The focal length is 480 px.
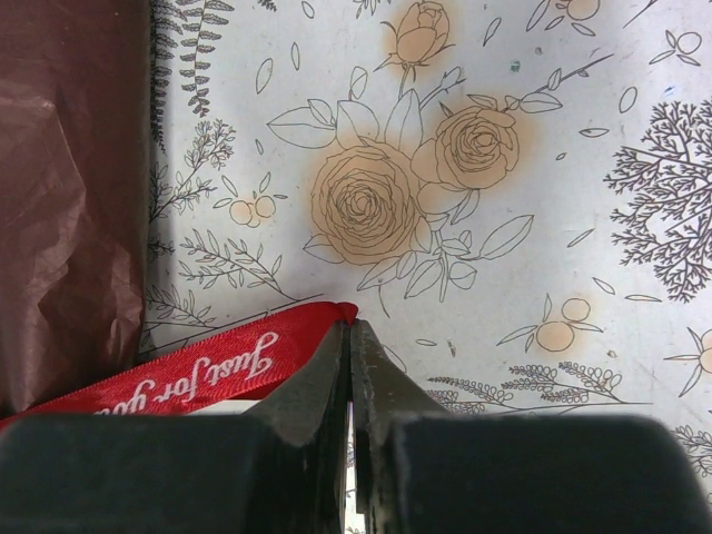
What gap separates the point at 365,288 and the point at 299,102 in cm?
6.9

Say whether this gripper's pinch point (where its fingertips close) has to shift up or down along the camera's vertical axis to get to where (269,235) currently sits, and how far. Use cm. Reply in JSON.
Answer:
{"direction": "up", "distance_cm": 3.2}

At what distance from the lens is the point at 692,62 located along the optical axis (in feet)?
0.438

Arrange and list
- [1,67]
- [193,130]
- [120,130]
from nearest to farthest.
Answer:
[1,67]
[120,130]
[193,130]

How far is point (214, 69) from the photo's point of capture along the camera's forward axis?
0.174 meters

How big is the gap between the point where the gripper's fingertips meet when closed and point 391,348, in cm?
3.1

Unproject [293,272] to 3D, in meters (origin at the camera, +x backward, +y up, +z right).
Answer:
(-0.180, -0.002, -0.023)

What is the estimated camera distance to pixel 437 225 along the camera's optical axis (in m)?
0.162

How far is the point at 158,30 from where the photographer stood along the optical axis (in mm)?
177

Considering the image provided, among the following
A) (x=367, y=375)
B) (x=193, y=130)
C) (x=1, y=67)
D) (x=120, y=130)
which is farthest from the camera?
(x=193, y=130)

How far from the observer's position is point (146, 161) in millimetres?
174

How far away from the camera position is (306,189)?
0.565 feet

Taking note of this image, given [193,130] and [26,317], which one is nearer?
[26,317]

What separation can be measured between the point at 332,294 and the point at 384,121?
63mm

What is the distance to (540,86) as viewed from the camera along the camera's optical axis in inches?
5.72

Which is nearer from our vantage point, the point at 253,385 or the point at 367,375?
the point at 367,375

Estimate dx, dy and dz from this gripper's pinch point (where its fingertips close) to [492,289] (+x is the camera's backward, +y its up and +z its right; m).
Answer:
(-0.011, 0.012, 0.047)

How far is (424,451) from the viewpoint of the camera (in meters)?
0.031

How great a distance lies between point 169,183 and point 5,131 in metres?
0.056

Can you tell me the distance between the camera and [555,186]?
0.149m

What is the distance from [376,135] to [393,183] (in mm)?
17

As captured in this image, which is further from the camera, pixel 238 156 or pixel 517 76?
pixel 238 156

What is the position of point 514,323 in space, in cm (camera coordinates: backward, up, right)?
(-16.0, -1.9, 5.3)

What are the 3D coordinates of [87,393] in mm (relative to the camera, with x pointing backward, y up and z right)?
(-163, -43, -92)

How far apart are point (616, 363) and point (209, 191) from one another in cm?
15.5

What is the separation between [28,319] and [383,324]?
12.1 centimetres

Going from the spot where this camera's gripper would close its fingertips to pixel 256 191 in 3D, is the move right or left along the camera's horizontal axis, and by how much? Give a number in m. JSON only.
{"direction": "left", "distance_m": 0.035}
